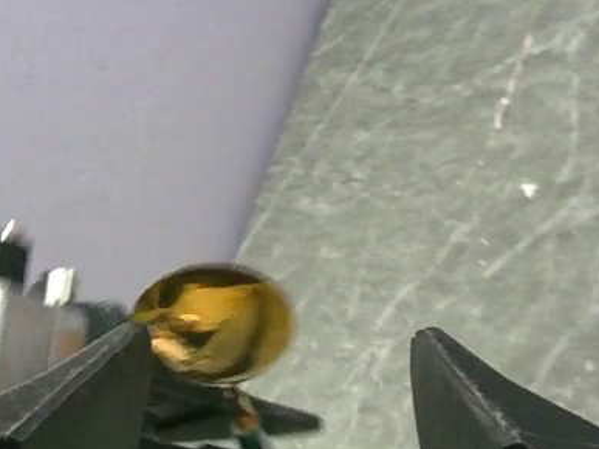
Query: Tell me by how much point (251,140) is farther from the camera than point (421,214).
Options: 20.4 cm | 9.9 cm
Result: 20.4 cm
Query: Which is more close to camera, point (441,123) or point (536,209)?
Options: point (441,123) | point (536,209)
Result: point (536,209)
Query: Work out how far point (421,214) is from point (536,209).
Options: 10.2 cm | 17.4 cm
Result: 10.2 cm
Query: What distance is point (548,23) from the camera at?
Options: 26.1 cm | 52.1 cm | 36.9 cm
Result: 52.1 cm
Query: I'm wondering how far point (5,10) is from point (548,23).
Options: 79.2 cm | 45.0 cm
Result: 45.0 cm
Query: For this image, determine the depth of point (5,10).
Options: 106.9 cm | 58.6 cm | 195.1 cm | 356.0 cm
Result: 58.6 cm
Query: In this photo, does point (112,281) lie less than 200 cm from the point the shot was taken from?
Options: Yes | No
Result: Yes
